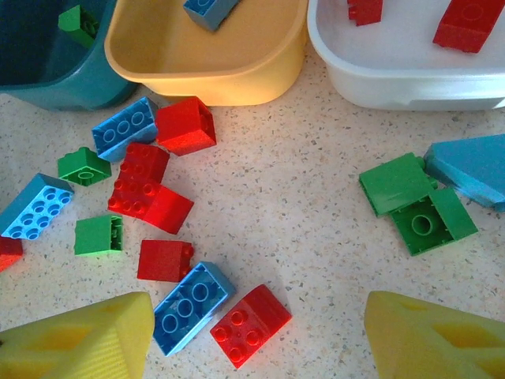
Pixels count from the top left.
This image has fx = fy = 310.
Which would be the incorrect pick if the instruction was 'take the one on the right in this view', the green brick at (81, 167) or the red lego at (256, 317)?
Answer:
The green brick
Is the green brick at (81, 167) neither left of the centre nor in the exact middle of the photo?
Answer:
No
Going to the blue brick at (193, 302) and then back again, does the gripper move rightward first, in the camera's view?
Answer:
No
